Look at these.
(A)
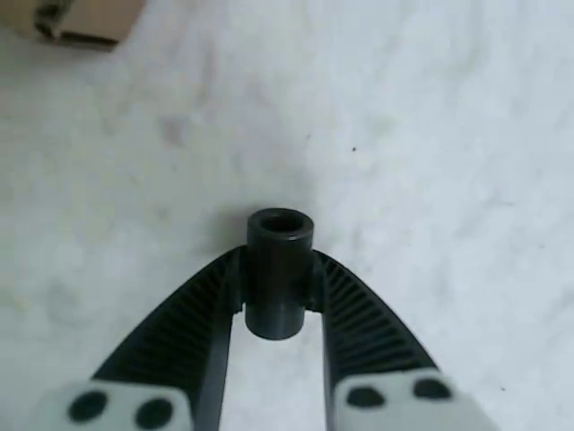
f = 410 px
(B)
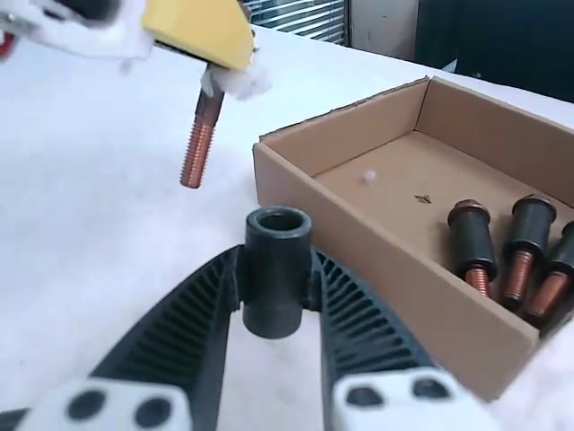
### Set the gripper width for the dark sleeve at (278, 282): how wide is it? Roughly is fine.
about 24 mm

